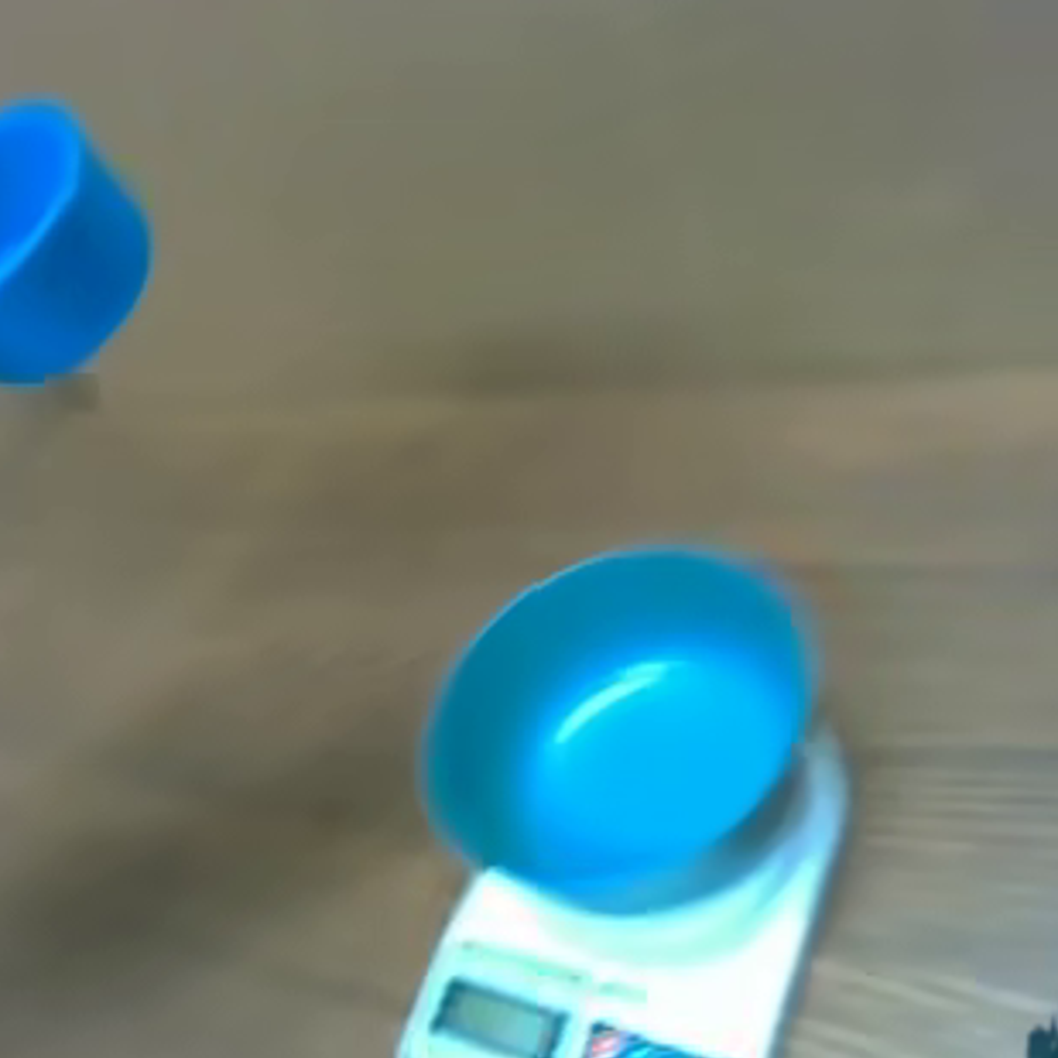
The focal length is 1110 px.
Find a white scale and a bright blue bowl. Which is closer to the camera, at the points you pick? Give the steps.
White scale: pixel (594, 1022), depth ≈ 46.1 cm
Bright blue bowl: pixel (624, 703), depth ≈ 53.6 cm
Comparison: 46.1 < 53.6
Closer to the camera: white scale
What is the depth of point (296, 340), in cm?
90.7
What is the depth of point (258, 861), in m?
0.619
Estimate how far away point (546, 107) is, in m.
0.651
